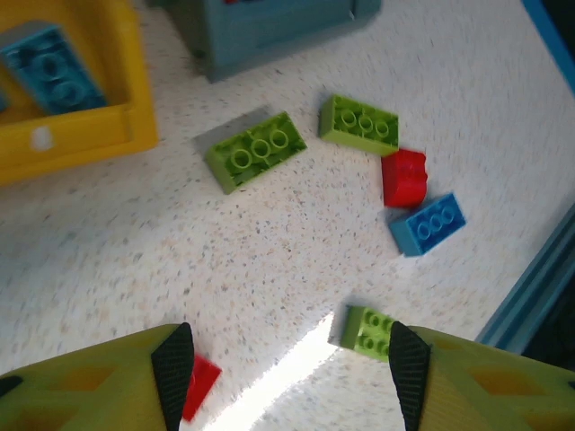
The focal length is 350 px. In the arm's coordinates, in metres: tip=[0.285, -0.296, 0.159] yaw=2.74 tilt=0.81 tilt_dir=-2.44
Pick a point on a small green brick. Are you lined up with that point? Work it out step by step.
Small green brick: at (370, 329)
Spot straight below the gripper: (194, 316)
Gap right in the image ≈ 0.120 m
Gap up in the image ≈ -0.010 m
Image right, in the arm's axes = (cos(yaw), sin(yaw)) = (cos(2.74), sin(2.74)) = (-0.920, 0.391)
Image up, in the arm's axes = (-sin(yaw), cos(yaw)) = (-0.391, -0.920)
Move = gap right · image right + gap up · image up = 0.120 · (-0.920, 0.391) + (-0.010) · (-0.391, -0.920) = (-0.106, 0.056) m
Goal = tip + move = (0.285, -0.296) + (-0.106, 0.056) = (0.179, -0.240) m
Distance to move = √((-0.106)² + 0.056²) = 0.120 m
Lined up (within 0.02 m)? 0.120 ≥ 0.02, so no
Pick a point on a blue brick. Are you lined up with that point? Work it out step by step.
Blue brick: at (429, 223)
Spot straight below the gripper: (194, 316)
Gap right in the image ≈ 0.180 m
Gap up in the image ≈ 0.072 m
Image right, in the arm's axes = (cos(yaw), sin(yaw)) = (cos(2.74), sin(2.74)) = (-0.920, 0.391)
Image up, in the arm's axes = (-sin(yaw), cos(yaw)) = (-0.391, -0.920)
Move = gap right · image right + gap up · image up = 0.180 · (-0.920, 0.391) + 0.072 · (-0.391, -0.920) = (-0.194, 0.004) m
Goal = tip + move = (0.285, -0.296) + (-0.194, 0.004) = (0.091, -0.292) m
Distance to move = √((-0.194)² + 0.004²) = 0.194 m
Lined up (within 0.02 m)? 0.194 ≥ 0.02, so no
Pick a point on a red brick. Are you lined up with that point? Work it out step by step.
Red brick: at (403, 177)
Spot straight below the gripper: (194, 316)
Gap right in the image ≈ 0.157 m
Gap up in the image ≈ 0.109 m
Image right, in the arm's axes = (cos(yaw), sin(yaw)) = (cos(2.74), sin(2.74)) = (-0.920, 0.391)
Image up, in the arm's axes = (-sin(yaw), cos(yaw)) = (-0.391, -0.920)
Move = gap right · image right + gap up · image up = 0.157 · (-0.920, 0.391) + 0.109 · (-0.391, -0.920) = (-0.187, -0.039) m
Goal = tip + move = (0.285, -0.296) + (-0.187, -0.039) = (0.098, -0.335) m
Distance to move = √((-0.187)² + (-0.039)²) = 0.191 m
Lined up (within 0.02 m)? 0.191 ≥ 0.02, so no
